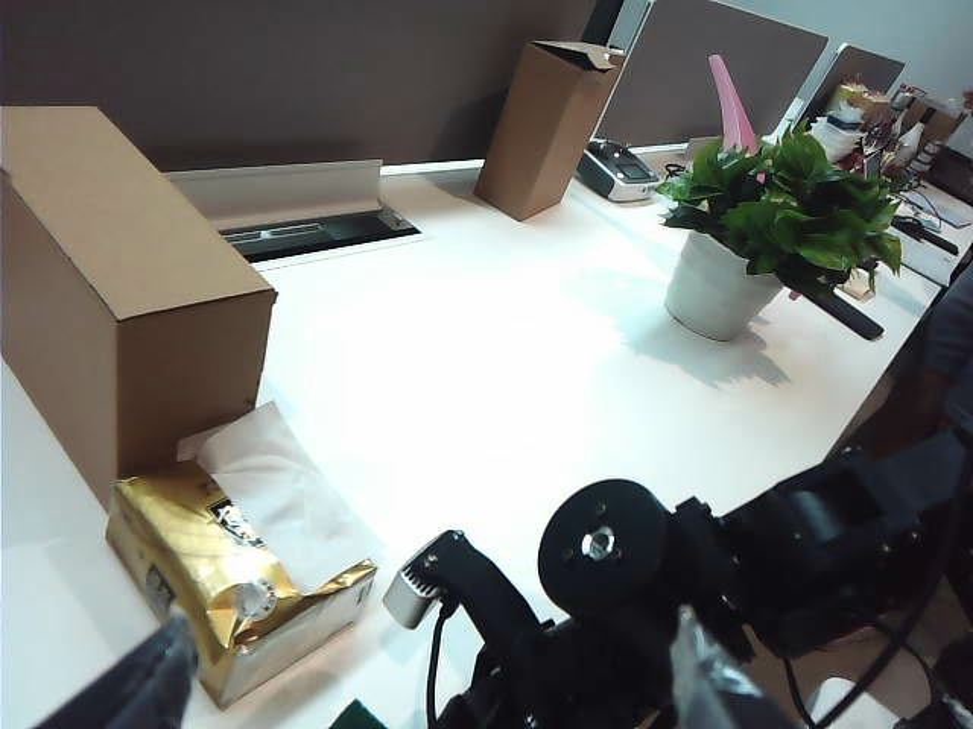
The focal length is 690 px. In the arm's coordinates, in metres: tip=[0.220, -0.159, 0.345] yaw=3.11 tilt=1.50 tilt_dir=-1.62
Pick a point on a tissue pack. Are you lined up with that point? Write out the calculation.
Tissue pack: at (236, 570)
Spot straight below the gripper: below the image
Gap right in the image ~ -0.073 m
Gap up in the image ~ 0.202 m
Image right, in the arm's axes = (cos(yaw), sin(yaw)) = (cos(3.11), sin(3.11)) = (-1.000, 0.032)
Image up, in the arm's axes = (-sin(yaw), cos(yaw)) = (-0.032, -1.000)
Move = gap right * image right + gap up * image up = -0.073 * (-1.000, 0.032) + 0.202 * (-0.032, -1.000) = (0.067, -0.204) m
Target = tip + move = (0.220, -0.159) + (0.067, -0.204) = (0.287, -0.363) m
Distance to move = sqrt(0.067**2 + (-0.204)**2) = 0.215 m
Lined up (within 0.02 m)? 0.215 >= 0.02, so no
